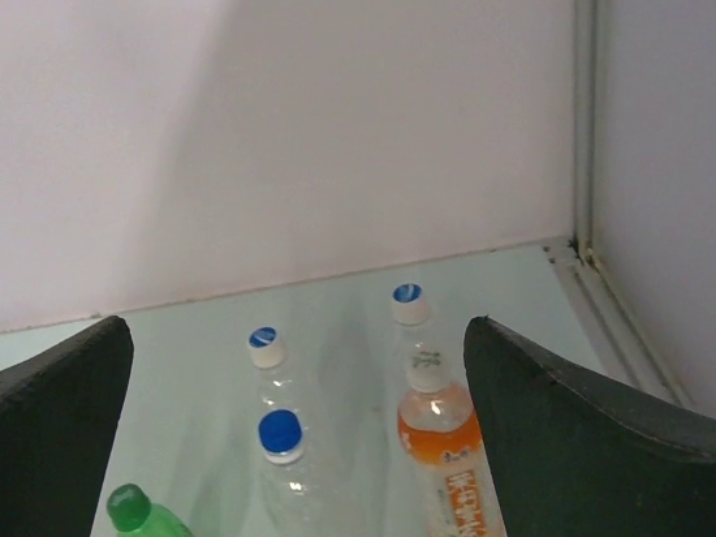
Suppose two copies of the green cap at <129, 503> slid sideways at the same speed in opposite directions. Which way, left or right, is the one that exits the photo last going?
right
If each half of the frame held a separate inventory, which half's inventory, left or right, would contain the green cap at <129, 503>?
left
